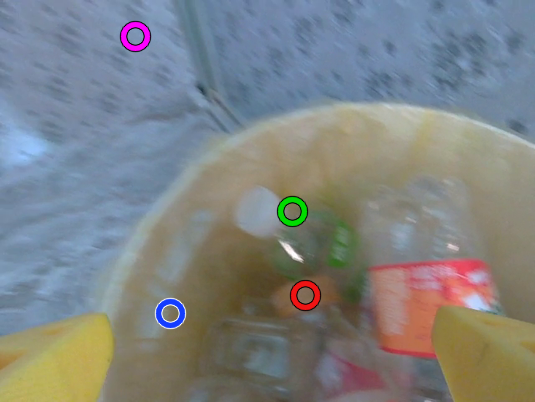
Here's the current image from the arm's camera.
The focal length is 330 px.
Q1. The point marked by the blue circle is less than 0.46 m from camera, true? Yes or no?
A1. Yes

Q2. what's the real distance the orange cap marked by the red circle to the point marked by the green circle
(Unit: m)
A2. 0.084 m

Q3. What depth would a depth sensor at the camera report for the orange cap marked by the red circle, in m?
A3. 0.204 m

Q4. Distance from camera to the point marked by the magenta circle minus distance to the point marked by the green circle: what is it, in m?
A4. 0.295 m

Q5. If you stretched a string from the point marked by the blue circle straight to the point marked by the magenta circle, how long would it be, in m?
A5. 0.545 m

